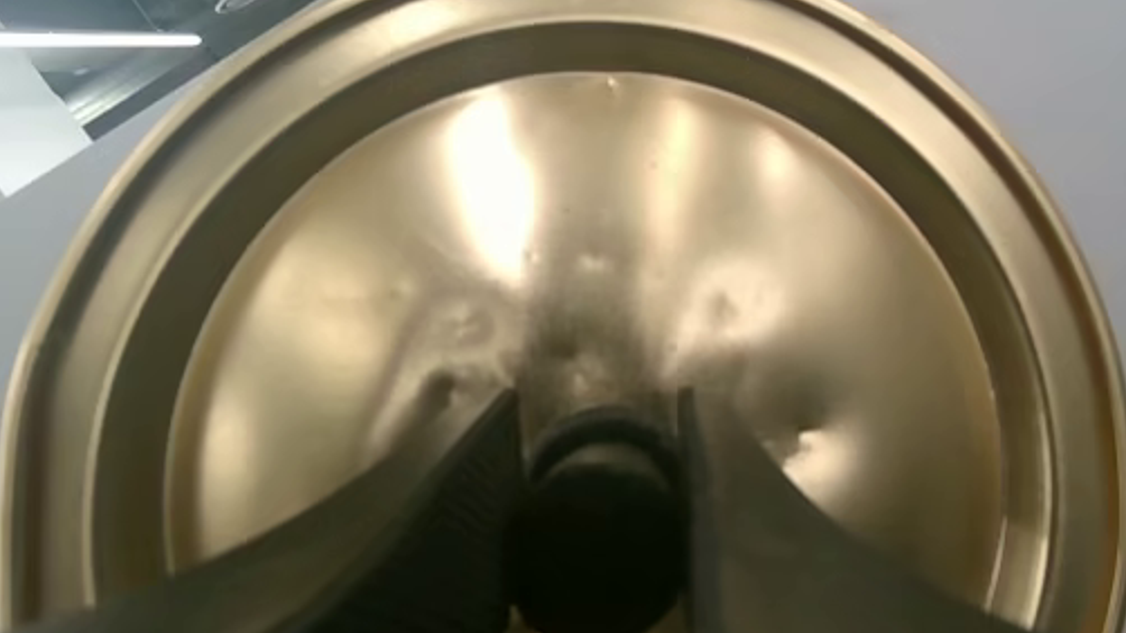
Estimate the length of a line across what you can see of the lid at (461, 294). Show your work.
Actual span ≈ 15.8 cm
Opposite edges: (61, 270), (1109, 333)
Span in the image = √((1109 - 61)² + (333 - 270)²) = 1050 px
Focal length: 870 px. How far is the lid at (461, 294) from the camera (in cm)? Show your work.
Depth = focal length × actual span / span in the image = 870 × 15.8 / 1050 = 13.1 cm
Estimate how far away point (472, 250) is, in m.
0.14
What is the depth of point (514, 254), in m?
0.14
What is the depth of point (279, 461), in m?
0.14
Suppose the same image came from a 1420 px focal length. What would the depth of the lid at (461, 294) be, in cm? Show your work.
Depth = focal length × actual span / span in the image = 1420 × 15.8 / 1050 = 21.4 cm
